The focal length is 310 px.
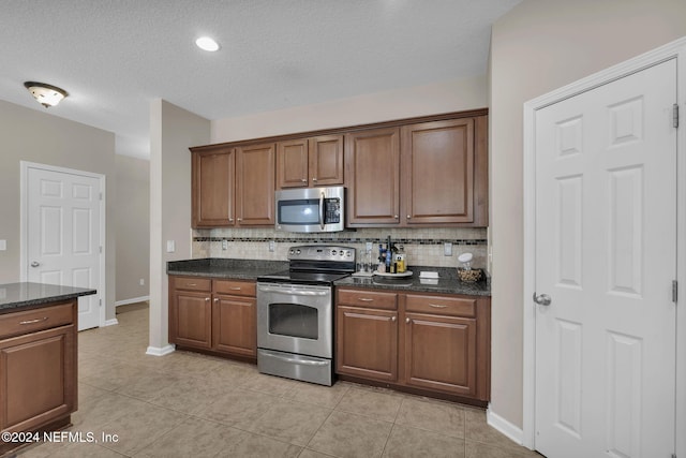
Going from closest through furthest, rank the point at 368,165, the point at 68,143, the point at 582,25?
the point at 582,25 → the point at 368,165 → the point at 68,143

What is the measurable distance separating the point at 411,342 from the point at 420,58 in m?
2.35

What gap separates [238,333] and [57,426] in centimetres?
138

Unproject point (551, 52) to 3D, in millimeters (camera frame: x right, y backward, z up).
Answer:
(1224, -1819, 1039)

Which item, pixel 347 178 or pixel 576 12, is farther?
pixel 347 178

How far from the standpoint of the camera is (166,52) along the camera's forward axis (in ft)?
8.23

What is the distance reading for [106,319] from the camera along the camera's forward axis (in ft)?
14.6

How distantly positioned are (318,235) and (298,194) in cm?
58

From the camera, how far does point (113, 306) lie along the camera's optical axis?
454cm

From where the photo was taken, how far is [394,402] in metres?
2.42

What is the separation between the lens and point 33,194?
3.67 m

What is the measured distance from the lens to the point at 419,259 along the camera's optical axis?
307 cm

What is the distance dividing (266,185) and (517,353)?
2.76 m

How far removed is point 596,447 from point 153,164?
169 inches

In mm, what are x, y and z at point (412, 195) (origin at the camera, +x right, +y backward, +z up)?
(628, -2812, 302)

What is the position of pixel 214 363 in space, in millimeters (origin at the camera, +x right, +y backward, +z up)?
(-1316, -3182, -1376)

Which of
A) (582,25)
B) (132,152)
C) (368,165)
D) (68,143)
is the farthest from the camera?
(132,152)

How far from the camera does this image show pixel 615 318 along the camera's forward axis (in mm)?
1526

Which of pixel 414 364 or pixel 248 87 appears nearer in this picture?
pixel 414 364

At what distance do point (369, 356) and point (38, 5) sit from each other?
3359mm

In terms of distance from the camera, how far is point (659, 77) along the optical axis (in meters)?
1.37

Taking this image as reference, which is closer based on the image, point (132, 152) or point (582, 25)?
point (582, 25)

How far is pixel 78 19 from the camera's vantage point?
2111 millimetres
